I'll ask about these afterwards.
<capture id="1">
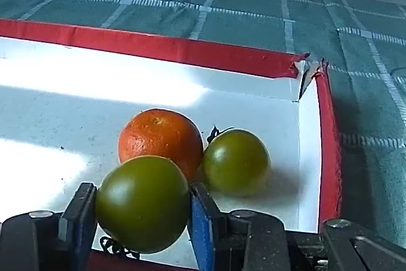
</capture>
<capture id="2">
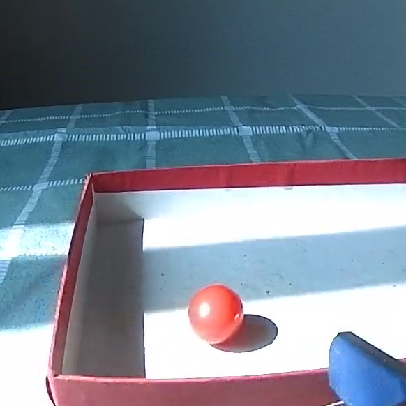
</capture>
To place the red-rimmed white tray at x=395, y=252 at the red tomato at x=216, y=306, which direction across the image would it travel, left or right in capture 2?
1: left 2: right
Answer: 1
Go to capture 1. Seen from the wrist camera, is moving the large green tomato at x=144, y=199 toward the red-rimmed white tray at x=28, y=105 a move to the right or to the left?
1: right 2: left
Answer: 2
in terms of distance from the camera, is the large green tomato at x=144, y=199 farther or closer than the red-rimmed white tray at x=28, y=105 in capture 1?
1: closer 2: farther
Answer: 1
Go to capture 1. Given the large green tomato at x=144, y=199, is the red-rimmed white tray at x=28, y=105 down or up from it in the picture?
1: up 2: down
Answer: 1
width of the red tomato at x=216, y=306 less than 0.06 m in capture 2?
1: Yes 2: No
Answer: 1
